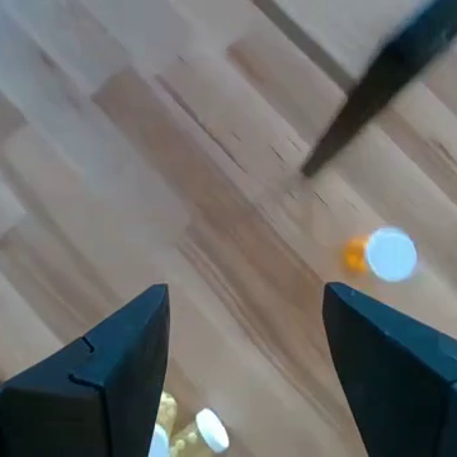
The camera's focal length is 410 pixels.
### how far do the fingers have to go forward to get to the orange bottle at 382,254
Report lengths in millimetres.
I'd say 105 millimetres.

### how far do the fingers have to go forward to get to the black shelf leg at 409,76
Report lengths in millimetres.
I'd say 31 millimetres.

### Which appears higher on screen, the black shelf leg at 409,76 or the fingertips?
In the frame, the black shelf leg at 409,76 appears higher than the fingertips.

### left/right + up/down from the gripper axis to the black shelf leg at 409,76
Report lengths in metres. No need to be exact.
The gripper should go 0.05 metres right and 0.06 metres up.

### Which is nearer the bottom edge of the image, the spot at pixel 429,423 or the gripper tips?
The spot at pixel 429,423 is nearer the bottom of the image than the gripper tips.

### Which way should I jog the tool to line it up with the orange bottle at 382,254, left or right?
Right for the orange bottle at 382,254.

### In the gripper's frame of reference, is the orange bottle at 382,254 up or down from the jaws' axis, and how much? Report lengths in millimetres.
The gripper's vertical error to the orange bottle at 382,254, expressed in its own frame, is 34 millimetres down.

